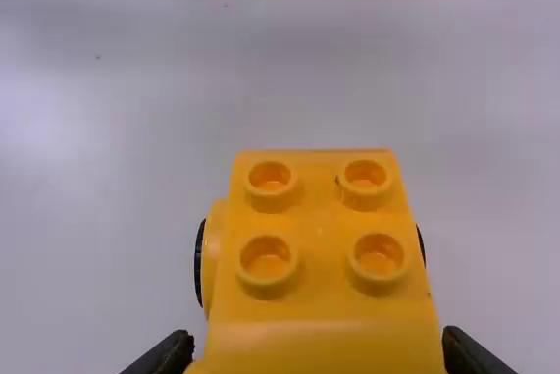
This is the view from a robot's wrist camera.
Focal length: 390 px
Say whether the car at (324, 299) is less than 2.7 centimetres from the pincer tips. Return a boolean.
false
